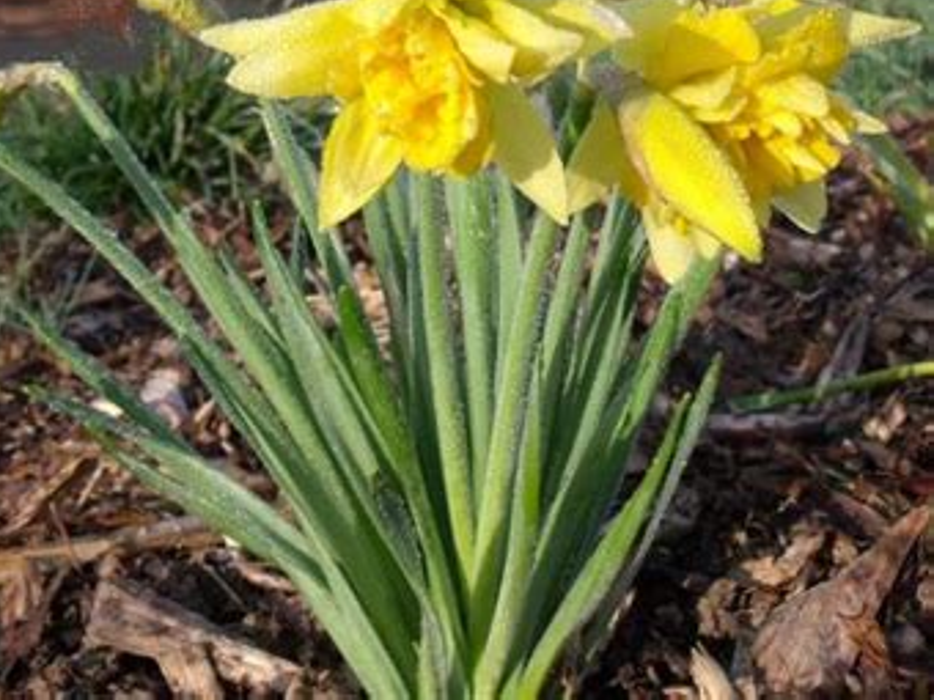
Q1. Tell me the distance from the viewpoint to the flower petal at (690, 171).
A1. 51.4 centimetres

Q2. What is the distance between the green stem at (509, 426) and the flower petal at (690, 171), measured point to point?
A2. 9.1 centimetres

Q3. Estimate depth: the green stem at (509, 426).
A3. 58.2 centimetres

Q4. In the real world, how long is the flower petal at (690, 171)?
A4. 3.9 centimetres

